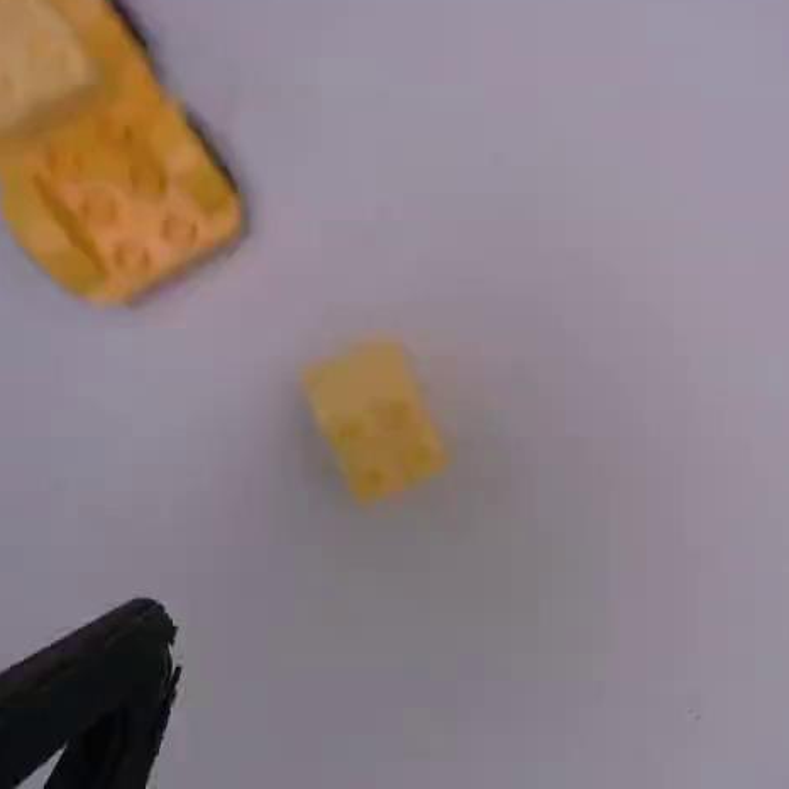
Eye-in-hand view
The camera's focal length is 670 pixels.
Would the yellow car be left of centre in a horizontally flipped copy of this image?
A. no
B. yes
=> A
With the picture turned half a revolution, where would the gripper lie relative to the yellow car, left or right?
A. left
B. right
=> A
